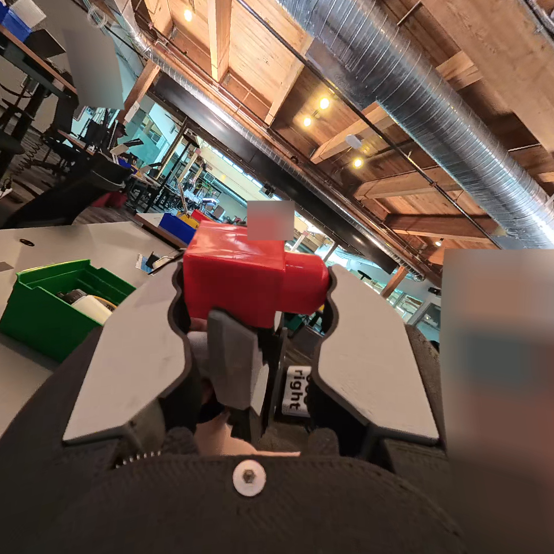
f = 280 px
Camera distance of the spot at pixel 88,123 in metres? Leave out the unit.
=> 4.26
Identify the one closer to the camera: the red block at 242,274 or the green bin at 43,318.
=> red block
I want to know how far the spot at pixel 291,9 is from the red block at 242,274. (in metres) Leave out the unit.
=> 2.84
Tell which is farther away: the spot at pixel 284,387 or the spot at pixel 453,211.
=> spot at pixel 453,211
Give me the depth of the spot at pixel 291,9. (in metres) Leave out the unit.
=> 2.15
